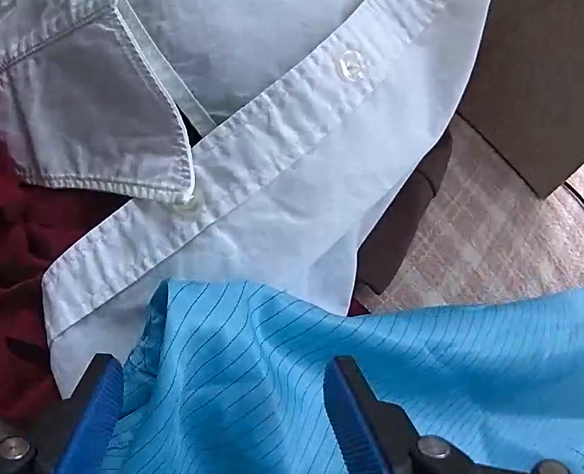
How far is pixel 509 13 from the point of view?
21.3 centimetres

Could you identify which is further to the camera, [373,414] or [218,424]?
[218,424]

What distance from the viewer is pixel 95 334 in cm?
13.8

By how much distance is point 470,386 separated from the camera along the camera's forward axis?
17.0 centimetres

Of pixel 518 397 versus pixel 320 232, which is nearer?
pixel 320 232

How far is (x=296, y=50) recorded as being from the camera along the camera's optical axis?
0.444 ft

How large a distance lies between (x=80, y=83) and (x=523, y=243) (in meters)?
0.25

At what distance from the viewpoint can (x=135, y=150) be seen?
0.14m

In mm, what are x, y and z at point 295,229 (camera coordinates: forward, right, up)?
(147, 1, 3)

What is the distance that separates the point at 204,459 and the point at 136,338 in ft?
0.16

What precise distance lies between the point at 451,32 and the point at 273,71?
0.08 meters

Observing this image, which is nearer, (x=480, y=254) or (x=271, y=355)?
(x=271, y=355)

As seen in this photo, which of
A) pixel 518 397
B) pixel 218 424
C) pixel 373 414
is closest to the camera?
pixel 373 414

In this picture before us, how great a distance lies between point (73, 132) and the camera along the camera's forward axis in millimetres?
147

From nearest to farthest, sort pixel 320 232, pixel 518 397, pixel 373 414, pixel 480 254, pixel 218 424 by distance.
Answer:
pixel 373 414 < pixel 218 424 < pixel 320 232 < pixel 518 397 < pixel 480 254

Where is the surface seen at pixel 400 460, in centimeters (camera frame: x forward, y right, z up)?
(7.4, 2.2, -4.2)

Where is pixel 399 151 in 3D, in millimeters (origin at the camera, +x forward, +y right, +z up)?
(158, 41, 32)

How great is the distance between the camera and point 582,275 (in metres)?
0.25

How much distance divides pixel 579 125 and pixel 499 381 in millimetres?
164

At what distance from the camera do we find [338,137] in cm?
14.3

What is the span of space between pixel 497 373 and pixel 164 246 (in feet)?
0.49

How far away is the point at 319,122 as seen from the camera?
0.14m

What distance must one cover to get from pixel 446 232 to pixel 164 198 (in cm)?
16.1
